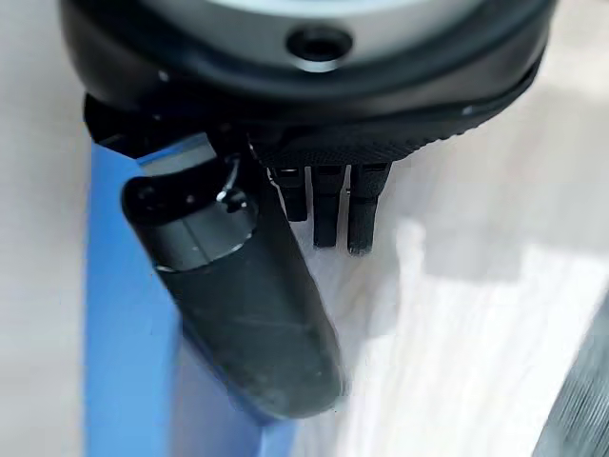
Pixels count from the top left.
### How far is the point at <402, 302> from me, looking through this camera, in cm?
The point at <402, 302> sits about 16.9 cm away.

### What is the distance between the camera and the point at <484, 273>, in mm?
I'd say 142 mm.

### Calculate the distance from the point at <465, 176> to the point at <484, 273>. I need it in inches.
The distance is about 2.0 in.

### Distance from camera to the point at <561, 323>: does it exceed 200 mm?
No.

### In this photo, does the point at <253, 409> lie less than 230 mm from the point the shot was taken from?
Yes.

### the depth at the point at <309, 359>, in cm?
Roughly 7.5 cm.

